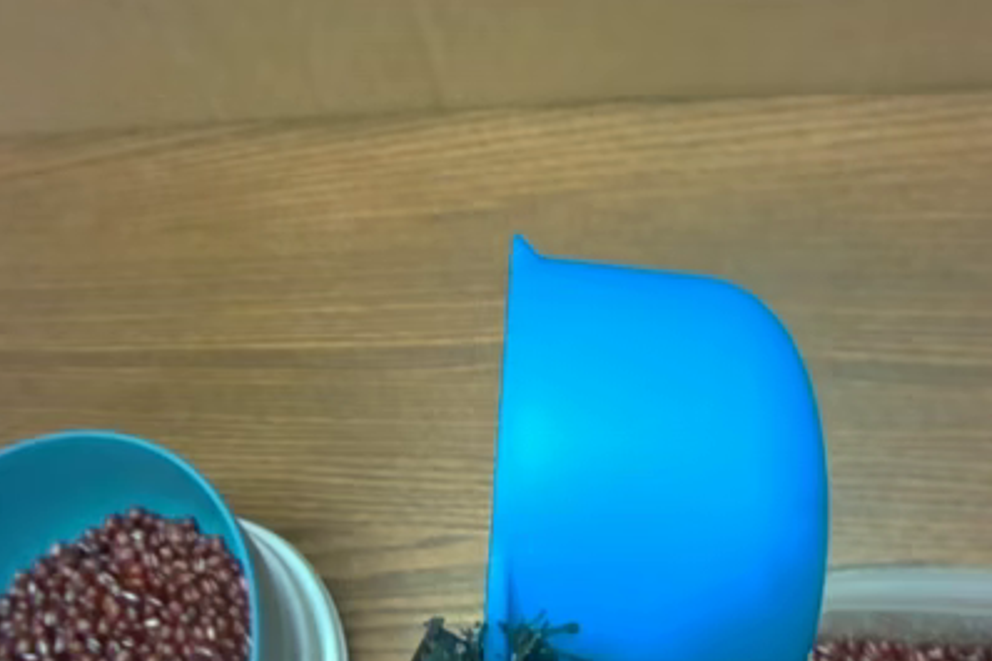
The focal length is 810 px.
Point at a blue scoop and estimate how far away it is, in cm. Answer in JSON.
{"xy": [659, 492], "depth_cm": 9.6}
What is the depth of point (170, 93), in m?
0.49
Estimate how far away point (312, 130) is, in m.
0.49
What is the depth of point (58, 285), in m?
0.47
